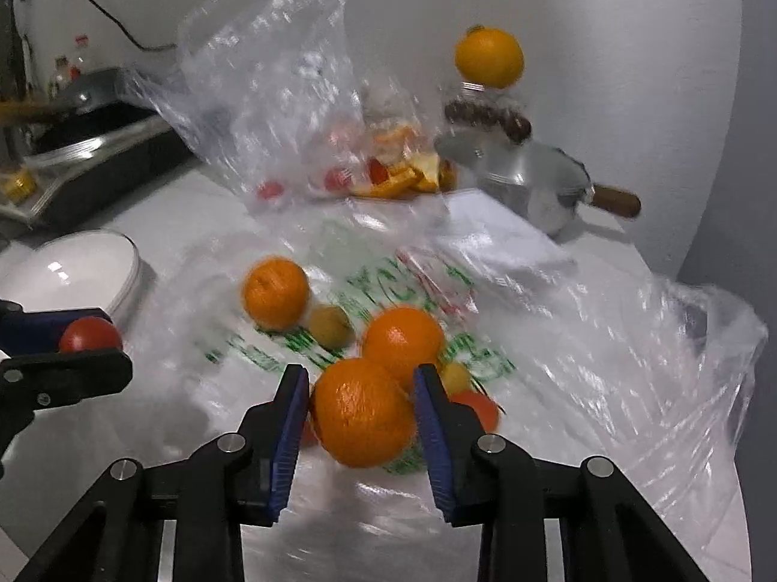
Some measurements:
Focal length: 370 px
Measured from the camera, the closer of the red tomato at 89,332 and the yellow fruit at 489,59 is the red tomato.
